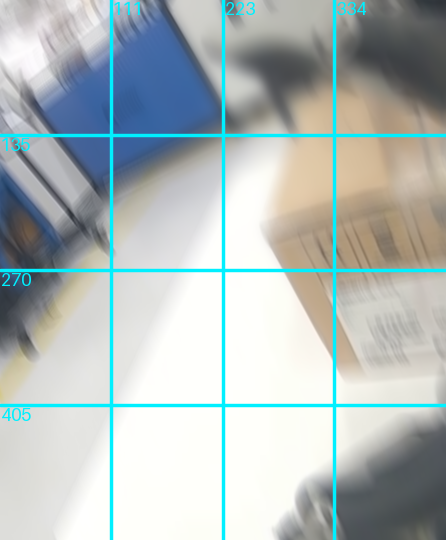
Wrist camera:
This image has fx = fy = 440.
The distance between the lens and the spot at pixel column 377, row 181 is 11.9 in.
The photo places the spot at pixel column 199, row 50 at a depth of 124.8 in.
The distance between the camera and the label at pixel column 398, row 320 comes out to 13.3 in.
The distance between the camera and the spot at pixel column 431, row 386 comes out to 13.8 in.
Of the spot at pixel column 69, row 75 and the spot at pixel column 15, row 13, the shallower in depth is the spot at pixel column 69, row 75.
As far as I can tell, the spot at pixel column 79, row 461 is 57.8 in from the camera.
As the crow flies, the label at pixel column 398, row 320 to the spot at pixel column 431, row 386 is 2.5 in.
